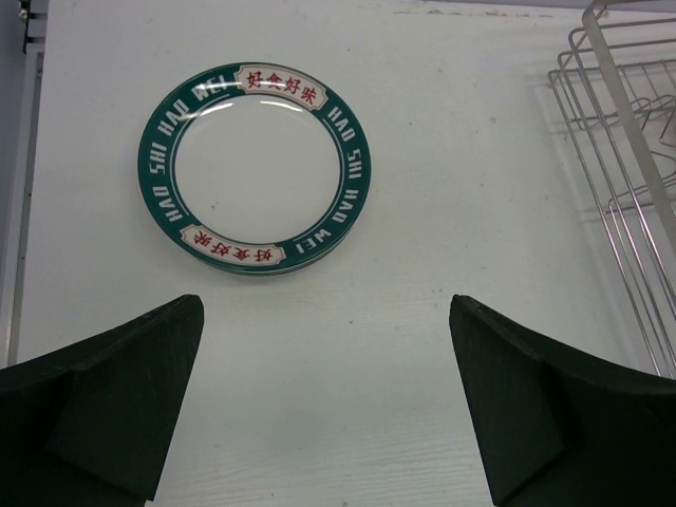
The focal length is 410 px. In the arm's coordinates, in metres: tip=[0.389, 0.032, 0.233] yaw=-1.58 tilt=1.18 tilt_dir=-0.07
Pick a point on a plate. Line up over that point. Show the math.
Plate: pixel (255, 157)
Going straight down, the gripper lands at: (298, 349)
Error right in the image: about -0.046 m
Error up in the image: about 0.176 m
Image right, in the arm's axes = (cos(yaw), sin(yaw)) = (cos(-1.58), sin(-1.58)) = (-0.009, -1.000)
Image up, in the arm's axes = (-sin(yaw), cos(yaw)) = (1.000, -0.009)
Move = error right * image right + error up * image up = -0.046 * (-0.009, -1.000) + 0.176 * (1.000, -0.009) = (0.176, 0.044) m
New position = tip + move = (0.389, 0.032) + (0.176, 0.044) = (0.565, 0.076) m
Length of the move = sqrt(0.176^2 + 0.044^2) = 0.181 m
Lined up to begin with (within 0.02 m)? 0.181 >= 0.02, so no
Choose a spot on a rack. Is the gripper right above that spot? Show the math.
Rack: pixel (614, 81)
Going straight down, the gripper lands at: (298, 349)
Error right in the image: about 0.261 m
Error up in the image: about 0.217 m
Image right, in the arm's axes = (cos(yaw), sin(yaw)) = (cos(-1.58), sin(-1.58)) = (-0.009, -1.000)
Image up, in the arm's axes = (-sin(yaw), cos(yaw)) = (1.000, -0.009)
Move = error right * image right + error up * image up = 0.261 * (-0.009, -1.000) + 0.217 * (1.000, -0.009) = (0.215, -0.263) m
New position = tip + move = (0.389, 0.032) + (0.215, -0.263) = (0.604, -0.231) m
Length of the move = sqrt(0.215^2 + (-0.263)^2) = 0.340 m
Lined up (within 0.02 m)? 0.340 >= 0.02, so no
